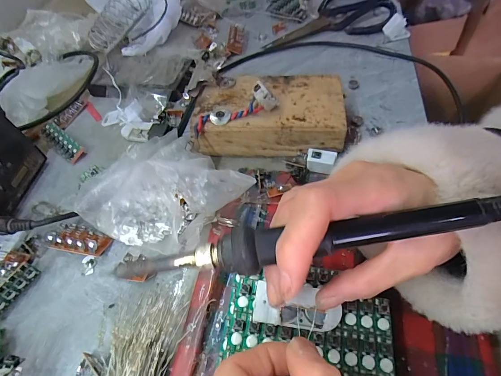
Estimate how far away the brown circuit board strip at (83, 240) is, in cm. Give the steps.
Edge pixels: (47, 233), (110, 245)
Physical size ~ 5.3 cm
Size in the image = sqrt((110 - 47)**2 + (245 - 233)**2) = 64 px
Focal length ~ 320 px
Distance from the camera = focal length * physical size / size in the image = 320 * 5.3 / 64 = 26.5 cm
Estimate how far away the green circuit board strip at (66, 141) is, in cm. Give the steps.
Edge pixels: (43, 126), (80, 158)
Physical size ~ 5.3 cm
Size in the image = sqrt((80 - 43)**2 + (158 - 126)**2) = 49 px
Distance from the camera = focal length * physical size / size in the image = 320 * 5.3 / 49 = 34.6 cm
